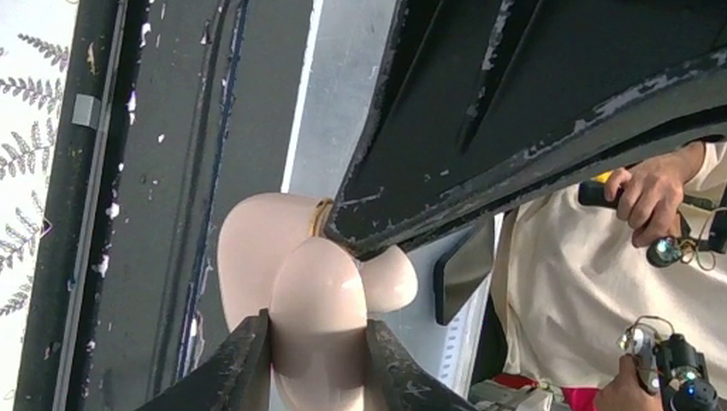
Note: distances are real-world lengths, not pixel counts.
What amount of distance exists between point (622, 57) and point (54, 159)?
0.731 ft

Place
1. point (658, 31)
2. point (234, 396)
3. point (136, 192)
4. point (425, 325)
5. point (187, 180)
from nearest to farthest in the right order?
1. point (234, 396)
2. point (658, 31)
3. point (136, 192)
4. point (187, 180)
5. point (425, 325)

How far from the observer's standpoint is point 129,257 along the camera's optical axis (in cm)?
28.9

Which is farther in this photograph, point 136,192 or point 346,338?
point 136,192

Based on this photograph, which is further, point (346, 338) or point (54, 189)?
point (54, 189)

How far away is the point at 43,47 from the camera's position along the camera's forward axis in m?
0.24

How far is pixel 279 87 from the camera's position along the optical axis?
1.206 ft

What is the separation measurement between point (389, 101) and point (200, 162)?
20.3cm

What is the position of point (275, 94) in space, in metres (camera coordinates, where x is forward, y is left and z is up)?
(0.365, 0.053, 0.065)

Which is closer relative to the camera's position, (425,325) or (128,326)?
(128,326)

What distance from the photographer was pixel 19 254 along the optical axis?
0.24 metres

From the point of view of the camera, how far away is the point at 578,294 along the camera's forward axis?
100.5cm

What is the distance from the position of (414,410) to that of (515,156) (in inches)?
2.33

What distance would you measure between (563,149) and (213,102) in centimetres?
23.9

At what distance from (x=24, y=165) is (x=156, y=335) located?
0.11m

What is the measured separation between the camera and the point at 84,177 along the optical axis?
0.873 feet

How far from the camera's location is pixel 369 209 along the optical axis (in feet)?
0.46

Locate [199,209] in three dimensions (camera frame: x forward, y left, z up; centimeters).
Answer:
(32.4, 8.9, -0.2)

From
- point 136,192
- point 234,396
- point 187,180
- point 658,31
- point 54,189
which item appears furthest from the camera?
point 187,180

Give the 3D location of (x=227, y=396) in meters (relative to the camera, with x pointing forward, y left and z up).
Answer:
(0.091, 0.021, -0.029)

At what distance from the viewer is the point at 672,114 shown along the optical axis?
0.379 feet

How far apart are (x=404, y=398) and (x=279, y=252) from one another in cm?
6.4

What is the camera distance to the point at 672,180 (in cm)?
80.1
